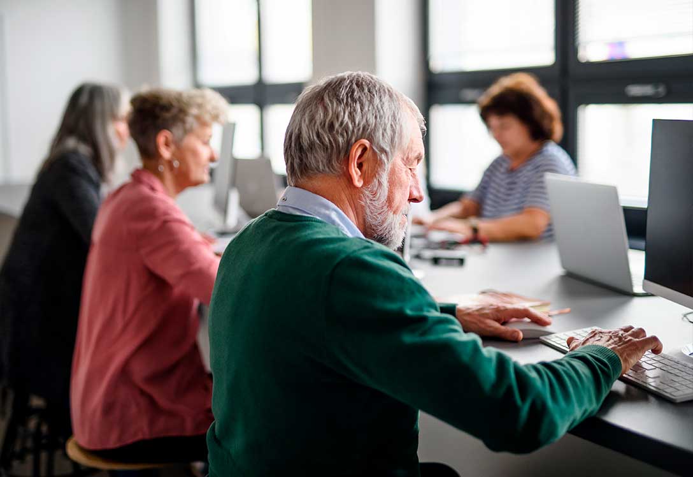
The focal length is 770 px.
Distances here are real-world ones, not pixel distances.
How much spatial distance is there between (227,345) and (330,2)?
326cm

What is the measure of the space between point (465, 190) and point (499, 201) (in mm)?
676

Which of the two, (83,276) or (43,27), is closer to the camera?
(83,276)

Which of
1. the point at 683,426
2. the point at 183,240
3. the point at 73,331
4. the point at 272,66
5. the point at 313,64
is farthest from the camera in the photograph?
the point at 272,66

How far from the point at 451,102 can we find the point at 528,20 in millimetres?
664

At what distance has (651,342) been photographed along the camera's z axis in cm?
133

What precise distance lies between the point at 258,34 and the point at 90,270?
335 cm

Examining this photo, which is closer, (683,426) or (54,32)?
(683,426)

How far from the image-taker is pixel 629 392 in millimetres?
1245

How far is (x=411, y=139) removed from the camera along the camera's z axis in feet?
4.11

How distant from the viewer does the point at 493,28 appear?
12.4ft

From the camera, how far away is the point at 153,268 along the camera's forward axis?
199 cm

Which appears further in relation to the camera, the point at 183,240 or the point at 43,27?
the point at 43,27

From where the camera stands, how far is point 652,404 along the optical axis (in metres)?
1.19

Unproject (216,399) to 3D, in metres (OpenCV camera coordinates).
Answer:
(-0.21, 0.26, 1.25)

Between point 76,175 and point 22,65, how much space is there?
113 inches

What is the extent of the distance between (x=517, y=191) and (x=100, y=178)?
169 cm

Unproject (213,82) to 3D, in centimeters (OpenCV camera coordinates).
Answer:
(-100, -117, 580)

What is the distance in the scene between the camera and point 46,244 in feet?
8.97

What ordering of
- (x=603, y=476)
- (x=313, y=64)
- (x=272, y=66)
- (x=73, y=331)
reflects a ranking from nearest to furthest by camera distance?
(x=603, y=476) < (x=73, y=331) < (x=313, y=64) < (x=272, y=66)

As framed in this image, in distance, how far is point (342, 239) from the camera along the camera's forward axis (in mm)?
1093

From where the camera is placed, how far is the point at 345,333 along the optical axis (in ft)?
3.31

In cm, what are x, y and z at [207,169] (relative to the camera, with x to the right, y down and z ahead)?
(-42, -21, 237)
